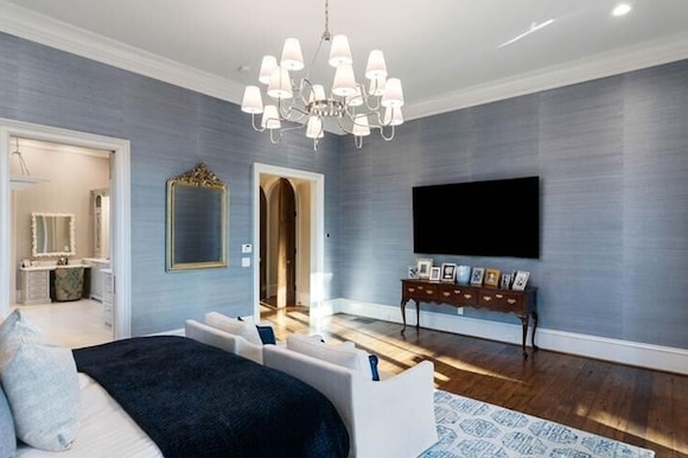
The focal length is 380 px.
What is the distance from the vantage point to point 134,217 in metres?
4.12

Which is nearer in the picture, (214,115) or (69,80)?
(69,80)

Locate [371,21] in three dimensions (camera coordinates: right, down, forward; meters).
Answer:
(0.25, -1.84, 3.44)

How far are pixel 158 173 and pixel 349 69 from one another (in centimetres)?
281

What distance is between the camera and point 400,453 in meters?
2.25

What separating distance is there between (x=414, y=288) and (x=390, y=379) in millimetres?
3020

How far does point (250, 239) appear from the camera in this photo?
5235 millimetres

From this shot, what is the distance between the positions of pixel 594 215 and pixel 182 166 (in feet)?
15.3

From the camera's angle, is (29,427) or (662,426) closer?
(29,427)

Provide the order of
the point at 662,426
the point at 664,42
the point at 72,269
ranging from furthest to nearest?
the point at 72,269, the point at 664,42, the point at 662,426

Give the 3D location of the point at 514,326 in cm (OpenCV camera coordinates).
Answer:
(212, 122, 471)

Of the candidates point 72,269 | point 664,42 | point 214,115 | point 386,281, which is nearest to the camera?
point 664,42

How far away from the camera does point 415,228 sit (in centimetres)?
557

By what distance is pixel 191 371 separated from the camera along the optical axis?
2156mm

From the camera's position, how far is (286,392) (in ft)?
6.18

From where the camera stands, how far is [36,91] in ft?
11.6

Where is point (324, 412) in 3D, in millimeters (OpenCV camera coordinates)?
(-95, 897, 1871)

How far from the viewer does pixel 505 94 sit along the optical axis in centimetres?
478

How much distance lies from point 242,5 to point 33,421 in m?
3.13

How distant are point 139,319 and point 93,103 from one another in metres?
2.23

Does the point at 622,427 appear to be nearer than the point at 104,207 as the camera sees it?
Yes

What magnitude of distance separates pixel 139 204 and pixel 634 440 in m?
4.77

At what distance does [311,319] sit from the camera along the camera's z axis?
6091 mm
